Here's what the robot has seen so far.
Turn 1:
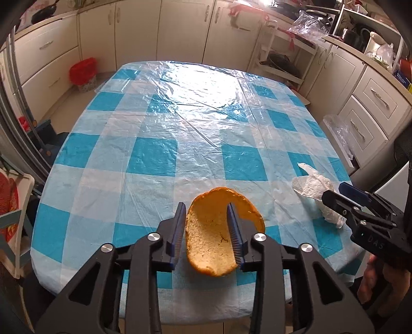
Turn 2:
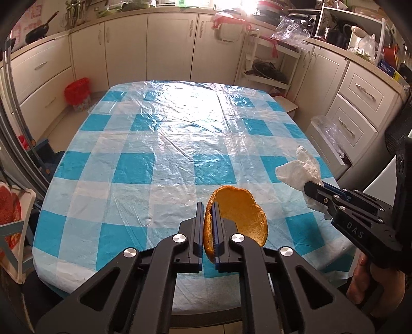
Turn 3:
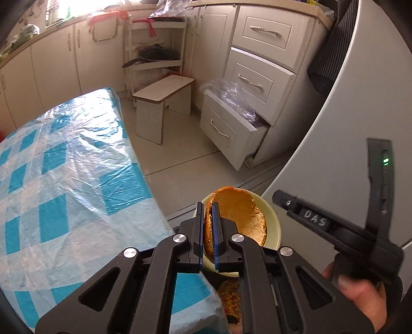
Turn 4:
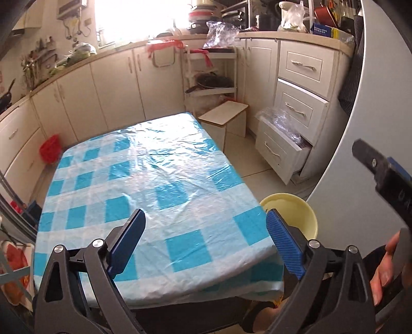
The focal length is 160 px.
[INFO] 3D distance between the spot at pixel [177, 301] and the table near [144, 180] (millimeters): 237
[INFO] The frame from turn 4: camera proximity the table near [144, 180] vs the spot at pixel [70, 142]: table near [144, 180]
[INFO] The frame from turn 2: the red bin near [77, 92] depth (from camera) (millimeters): 852
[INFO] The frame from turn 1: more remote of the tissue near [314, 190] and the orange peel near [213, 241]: tissue
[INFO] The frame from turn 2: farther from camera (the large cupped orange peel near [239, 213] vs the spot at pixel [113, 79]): spot at pixel [113, 79]
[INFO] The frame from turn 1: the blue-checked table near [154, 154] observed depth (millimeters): 178
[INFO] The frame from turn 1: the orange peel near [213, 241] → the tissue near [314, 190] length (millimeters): 141
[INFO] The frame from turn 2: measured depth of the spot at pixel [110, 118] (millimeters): 268
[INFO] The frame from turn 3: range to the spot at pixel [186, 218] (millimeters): 583
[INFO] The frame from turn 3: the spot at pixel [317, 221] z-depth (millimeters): 93
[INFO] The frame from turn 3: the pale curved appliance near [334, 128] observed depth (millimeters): 231
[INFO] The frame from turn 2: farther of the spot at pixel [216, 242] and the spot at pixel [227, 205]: spot at pixel [227, 205]
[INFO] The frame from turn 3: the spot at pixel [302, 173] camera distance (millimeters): 337
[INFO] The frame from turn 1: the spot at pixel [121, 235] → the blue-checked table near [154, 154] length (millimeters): 98
